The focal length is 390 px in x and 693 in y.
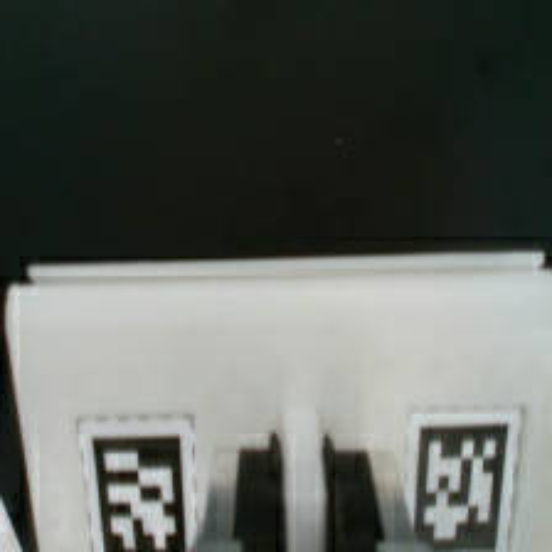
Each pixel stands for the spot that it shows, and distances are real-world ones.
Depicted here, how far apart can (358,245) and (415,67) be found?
0.034 meters

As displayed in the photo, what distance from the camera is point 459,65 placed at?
0.378ft

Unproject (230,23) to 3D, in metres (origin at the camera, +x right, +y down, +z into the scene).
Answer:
(-0.015, -0.042, 0.117)

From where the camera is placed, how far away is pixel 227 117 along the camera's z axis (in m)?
0.122

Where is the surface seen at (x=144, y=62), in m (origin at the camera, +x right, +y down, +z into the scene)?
(-0.042, -0.036, 0.121)

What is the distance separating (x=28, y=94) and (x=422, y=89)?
0.404ft

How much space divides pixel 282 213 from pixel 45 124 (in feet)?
0.254

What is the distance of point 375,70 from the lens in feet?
0.383

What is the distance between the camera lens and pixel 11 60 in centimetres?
12.3

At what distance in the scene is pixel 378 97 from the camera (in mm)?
118

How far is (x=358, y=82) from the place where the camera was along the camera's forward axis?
0.386ft

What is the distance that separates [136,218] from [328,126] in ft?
0.212

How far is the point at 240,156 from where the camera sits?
12.3 centimetres

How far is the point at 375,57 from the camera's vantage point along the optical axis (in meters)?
0.116

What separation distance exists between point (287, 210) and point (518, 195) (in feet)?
0.234

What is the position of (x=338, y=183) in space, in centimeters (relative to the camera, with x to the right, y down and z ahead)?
(1.9, -1.6, 12.3)

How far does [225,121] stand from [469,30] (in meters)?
0.074

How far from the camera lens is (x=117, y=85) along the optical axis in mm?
122
